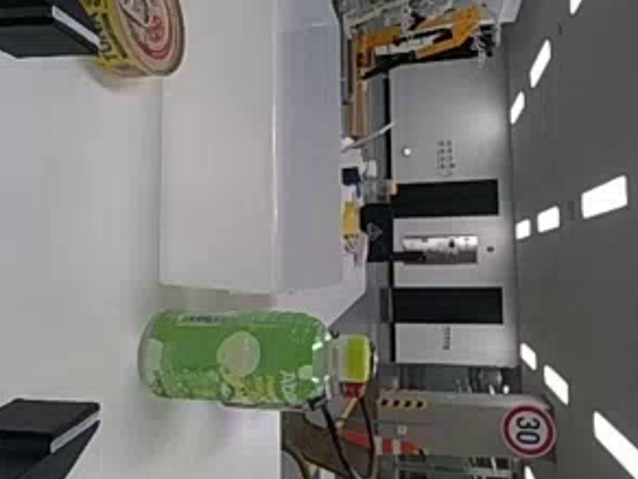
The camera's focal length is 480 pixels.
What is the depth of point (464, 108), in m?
8.248
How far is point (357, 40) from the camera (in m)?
5.903
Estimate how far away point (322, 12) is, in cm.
56.5
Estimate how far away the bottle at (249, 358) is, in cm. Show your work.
Actual size ≈ 15.7 cm
Opposite edges: (141, 353), (372, 365)
Size in pixels = sqrt((372 - 141)^2 + (365 - 353)^2) = 231 px
Distance = focal length * actual size / size in pixels = 480 * 15.7 / 231 = 32.6 cm
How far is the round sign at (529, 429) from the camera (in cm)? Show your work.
Actual size ≈ 45.4 cm
Opposite edges: (529, 407), (529, 458)
Size in pixels = 458 - 407 = 51 px
Distance = focal length * actual size / size in pixels = 480 * 45.4 / 51 = 427.3 cm
